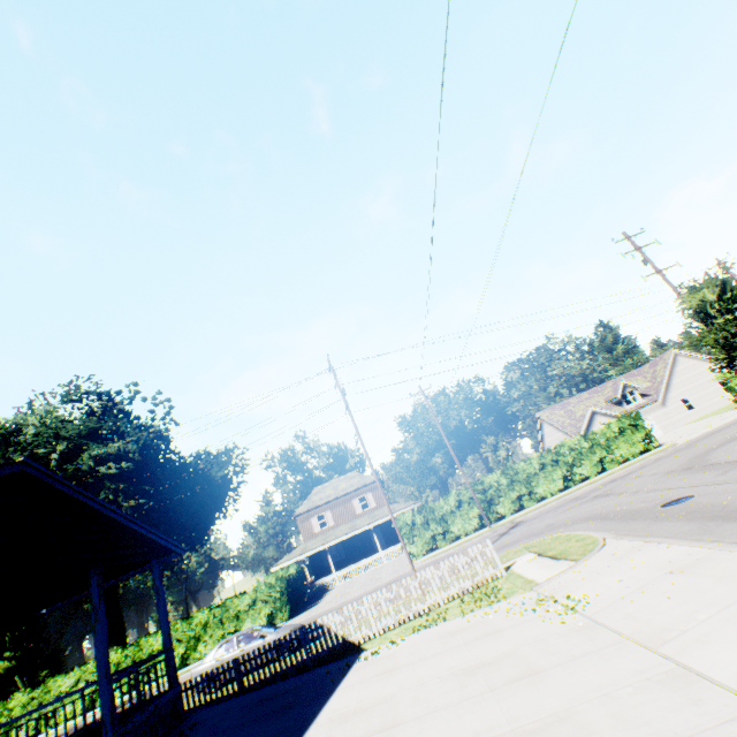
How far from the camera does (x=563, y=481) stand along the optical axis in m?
30.4

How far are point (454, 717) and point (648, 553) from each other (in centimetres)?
693

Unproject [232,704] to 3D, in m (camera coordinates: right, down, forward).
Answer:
(-3.60, 8.85, 9.71)

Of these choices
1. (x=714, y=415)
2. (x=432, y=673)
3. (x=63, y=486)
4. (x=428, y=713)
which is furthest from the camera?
(x=714, y=415)

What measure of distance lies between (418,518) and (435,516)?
2269 mm

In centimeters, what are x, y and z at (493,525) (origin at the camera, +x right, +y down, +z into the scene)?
(928, 1168, 2738)

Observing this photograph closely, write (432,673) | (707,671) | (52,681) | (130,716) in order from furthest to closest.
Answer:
(52,681), (130,716), (432,673), (707,671)

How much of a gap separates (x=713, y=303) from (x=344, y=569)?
35572 millimetres

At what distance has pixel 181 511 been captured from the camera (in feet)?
177

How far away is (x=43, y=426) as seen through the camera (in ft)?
142

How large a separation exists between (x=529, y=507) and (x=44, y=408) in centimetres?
5609

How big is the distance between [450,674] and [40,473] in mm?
9546

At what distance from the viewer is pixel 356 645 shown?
42.5 feet

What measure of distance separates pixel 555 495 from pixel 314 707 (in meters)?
26.0

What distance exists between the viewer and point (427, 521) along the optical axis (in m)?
30.1

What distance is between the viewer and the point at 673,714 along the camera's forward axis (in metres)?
4.30

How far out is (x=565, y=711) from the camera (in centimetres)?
499

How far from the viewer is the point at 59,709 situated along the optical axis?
25.6 meters

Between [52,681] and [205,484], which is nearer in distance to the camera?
[52,681]

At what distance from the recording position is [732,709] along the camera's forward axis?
4070mm

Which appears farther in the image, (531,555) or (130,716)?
(531,555)

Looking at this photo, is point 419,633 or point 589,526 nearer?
point 419,633

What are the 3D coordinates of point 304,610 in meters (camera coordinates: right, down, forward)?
(-4.91, 18.61, 28.30)
